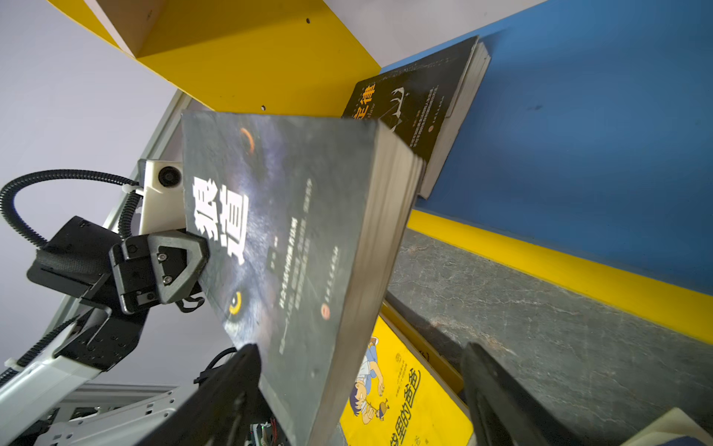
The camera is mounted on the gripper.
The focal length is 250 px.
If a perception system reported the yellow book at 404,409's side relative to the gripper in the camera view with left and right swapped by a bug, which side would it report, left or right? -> Left
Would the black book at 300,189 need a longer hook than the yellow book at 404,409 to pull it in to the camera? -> No
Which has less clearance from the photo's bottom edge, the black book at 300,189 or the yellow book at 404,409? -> The yellow book
